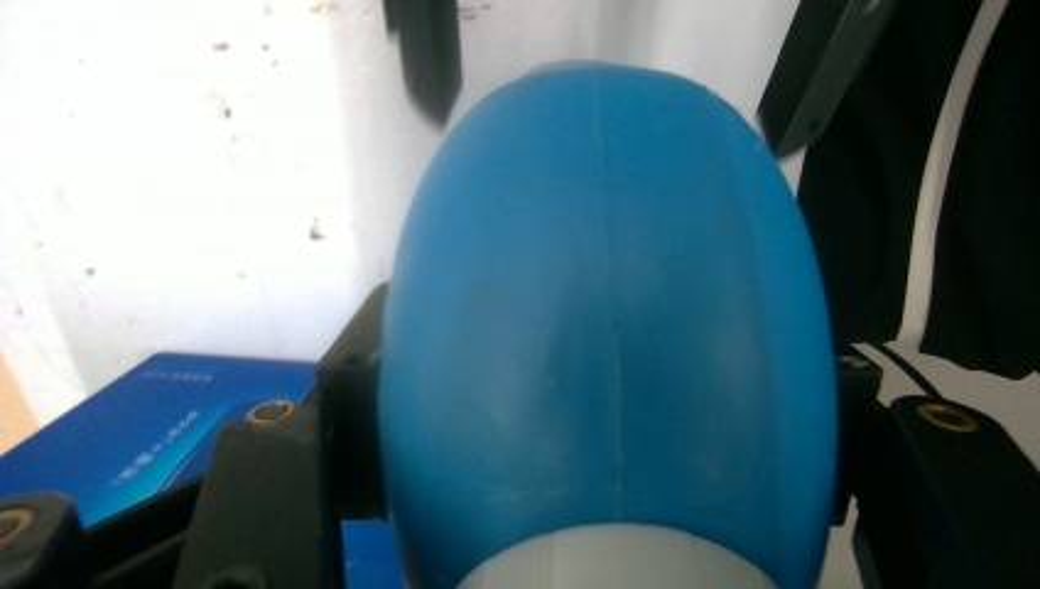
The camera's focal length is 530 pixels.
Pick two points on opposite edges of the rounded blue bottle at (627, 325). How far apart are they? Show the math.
Actual size ≈ 5.9 cm
Opposite edges: (383, 325), (827, 325)
Size in pixels = 827 - 383 = 444 px
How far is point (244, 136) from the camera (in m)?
0.279
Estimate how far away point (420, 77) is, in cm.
11.9
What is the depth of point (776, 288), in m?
0.065
